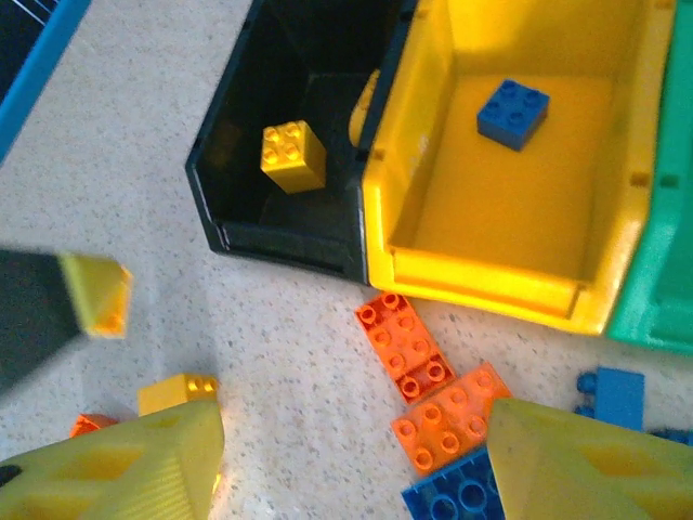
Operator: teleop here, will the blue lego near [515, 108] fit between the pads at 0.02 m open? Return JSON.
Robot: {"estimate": false}
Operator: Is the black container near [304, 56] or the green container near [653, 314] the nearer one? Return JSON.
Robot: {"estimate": "green container"}
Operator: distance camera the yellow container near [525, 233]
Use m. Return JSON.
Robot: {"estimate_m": 0.252}
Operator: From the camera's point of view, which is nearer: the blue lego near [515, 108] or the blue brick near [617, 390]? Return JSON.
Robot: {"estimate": "blue brick"}
